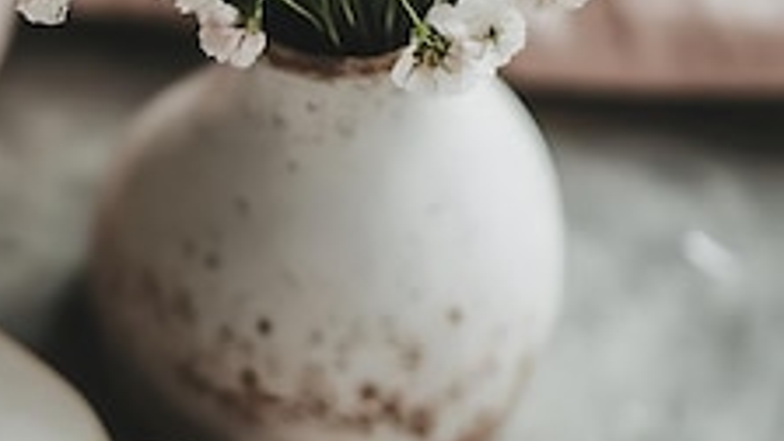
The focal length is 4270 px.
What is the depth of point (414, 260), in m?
0.862
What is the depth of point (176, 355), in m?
0.888
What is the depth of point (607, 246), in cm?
97.8
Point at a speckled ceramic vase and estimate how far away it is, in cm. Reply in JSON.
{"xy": [327, 271], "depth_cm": 86.2}
